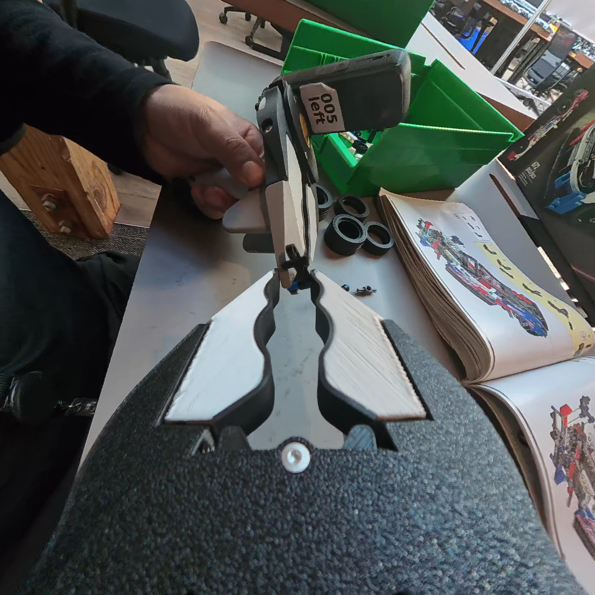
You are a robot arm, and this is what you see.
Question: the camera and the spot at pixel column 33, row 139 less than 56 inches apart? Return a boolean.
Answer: true

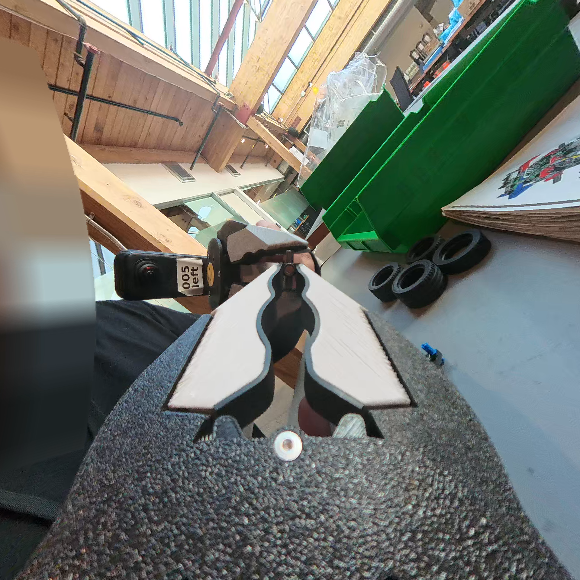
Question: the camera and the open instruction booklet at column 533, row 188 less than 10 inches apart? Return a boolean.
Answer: true

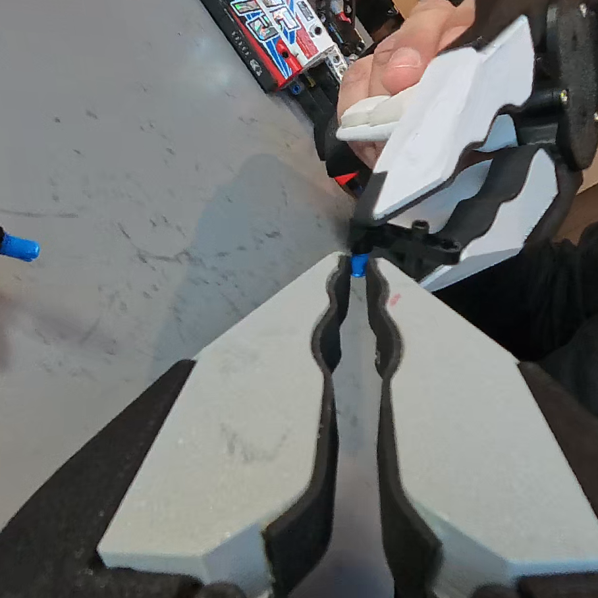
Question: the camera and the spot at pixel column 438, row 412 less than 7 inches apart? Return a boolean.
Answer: true

